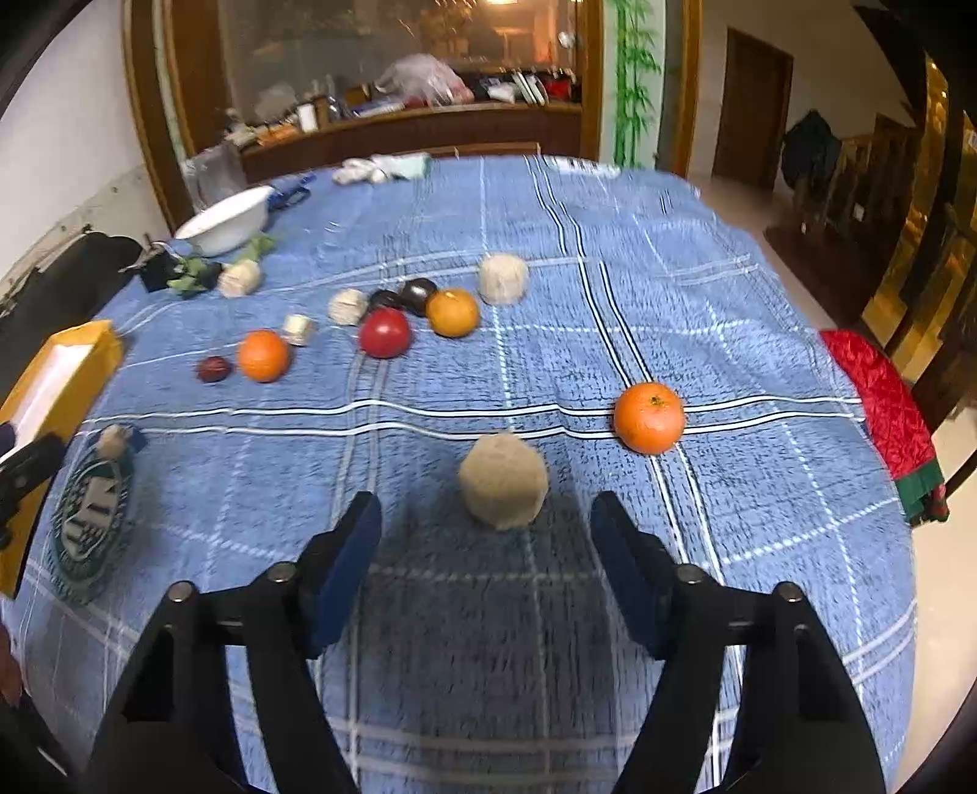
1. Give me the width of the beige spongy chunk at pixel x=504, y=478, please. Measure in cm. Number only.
4
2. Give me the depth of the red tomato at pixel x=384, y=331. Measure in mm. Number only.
212
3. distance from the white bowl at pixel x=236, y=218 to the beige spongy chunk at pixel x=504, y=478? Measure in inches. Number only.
18
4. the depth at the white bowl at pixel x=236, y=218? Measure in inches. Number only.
14
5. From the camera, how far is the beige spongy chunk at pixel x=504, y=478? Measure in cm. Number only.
14
